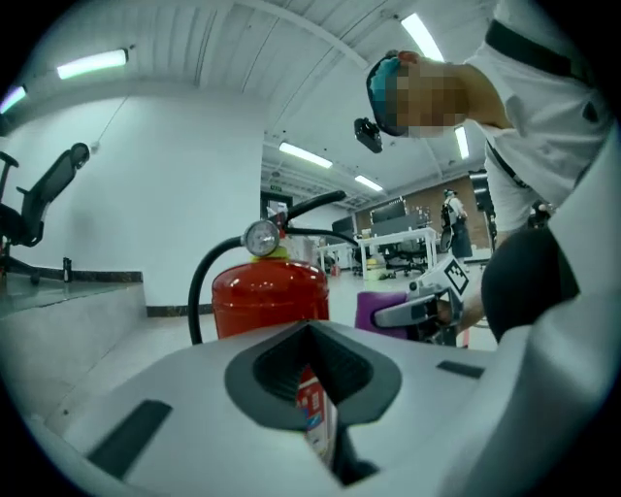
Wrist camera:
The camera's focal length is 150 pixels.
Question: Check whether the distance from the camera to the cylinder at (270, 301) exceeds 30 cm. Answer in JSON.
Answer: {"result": false}

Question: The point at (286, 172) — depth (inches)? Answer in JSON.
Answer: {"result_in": 134.4}

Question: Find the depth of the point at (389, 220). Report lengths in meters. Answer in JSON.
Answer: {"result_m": 2.226}

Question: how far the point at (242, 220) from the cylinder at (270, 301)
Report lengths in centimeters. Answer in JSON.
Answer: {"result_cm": 136.4}

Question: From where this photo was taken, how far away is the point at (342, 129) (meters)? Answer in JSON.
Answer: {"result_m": 2.304}

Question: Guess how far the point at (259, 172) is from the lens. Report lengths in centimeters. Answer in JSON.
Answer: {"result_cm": 144.3}

